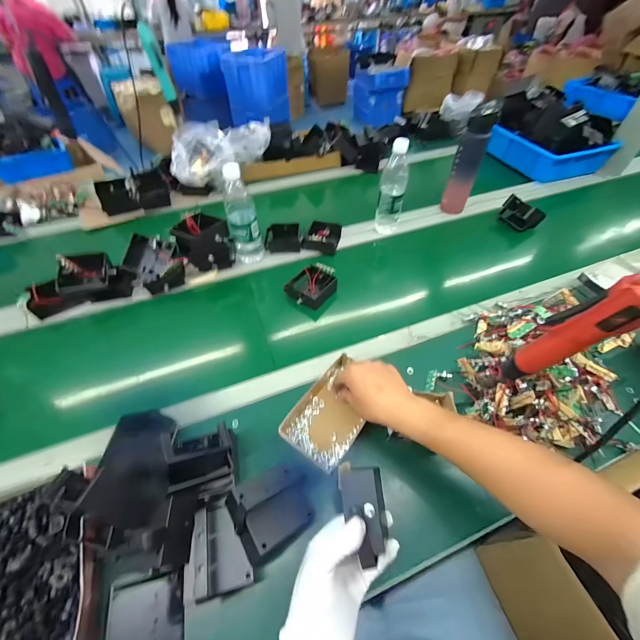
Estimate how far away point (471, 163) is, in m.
0.775
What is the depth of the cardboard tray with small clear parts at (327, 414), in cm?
49.4
